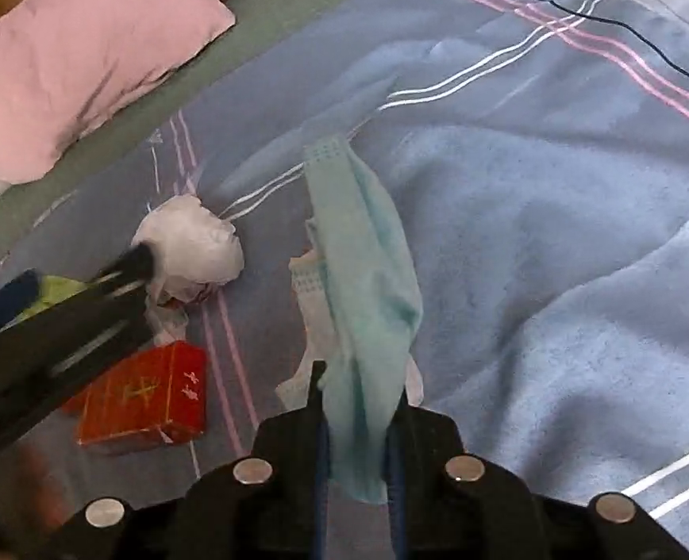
How far is the blue blanket at (645, 246) located from the light-blue mask at (367, 309)?
Roughly 16.5 centimetres.
Of the light-blue mask at (367, 309) and the point at (484, 531), which is a longer way from the camera?
That's the light-blue mask at (367, 309).
What's the depth of the blue blanket at (645, 246) in this frame?
It's about 20.0 centimetres away.
Compared with the point at (440, 239), is the point at (144, 47) farther from the camera?
yep
Which is closest to the camera between the point at (476, 125) and the point at (450, 295)?
the point at (450, 295)
Quick one: depth of the point at (18, 92)?
Looks like 65.5 centimetres.
How far is the point at (18, 92) located from the point at (264, 292)?
The distance is about 69.7 centimetres.
